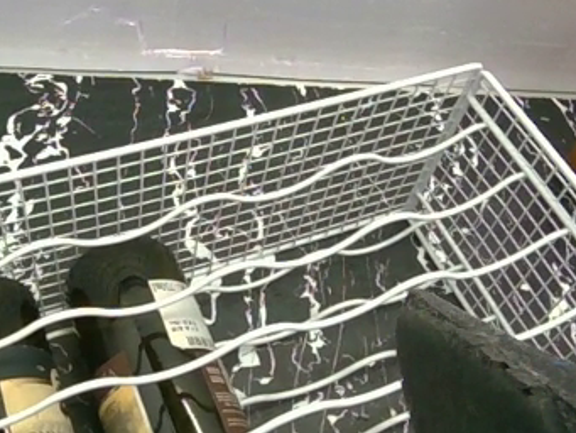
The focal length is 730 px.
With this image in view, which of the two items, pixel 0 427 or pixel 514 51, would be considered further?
pixel 514 51

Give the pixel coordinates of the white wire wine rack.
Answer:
(294, 168)

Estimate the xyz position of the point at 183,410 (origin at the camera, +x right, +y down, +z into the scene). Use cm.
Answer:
(-5.3, 9.6, 36.0)

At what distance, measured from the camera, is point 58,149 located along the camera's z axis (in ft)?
1.804

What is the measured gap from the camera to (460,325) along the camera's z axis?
4.90 inches

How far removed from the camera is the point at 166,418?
14.13 inches

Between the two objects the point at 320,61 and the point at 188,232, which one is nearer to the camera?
the point at 188,232

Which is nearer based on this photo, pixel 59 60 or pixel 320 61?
pixel 59 60

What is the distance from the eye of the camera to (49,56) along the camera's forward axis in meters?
0.605

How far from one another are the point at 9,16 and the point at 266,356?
348mm

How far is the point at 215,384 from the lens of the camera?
0.377 m

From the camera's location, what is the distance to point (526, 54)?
2.213 ft

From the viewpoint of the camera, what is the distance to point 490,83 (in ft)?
1.488

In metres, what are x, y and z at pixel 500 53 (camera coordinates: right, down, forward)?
(0.183, -0.143, 0.669)

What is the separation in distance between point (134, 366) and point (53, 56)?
338 mm

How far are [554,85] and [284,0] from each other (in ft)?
0.886

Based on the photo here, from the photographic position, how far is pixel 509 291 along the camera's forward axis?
54.3 centimetres

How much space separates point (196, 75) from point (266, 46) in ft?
0.215
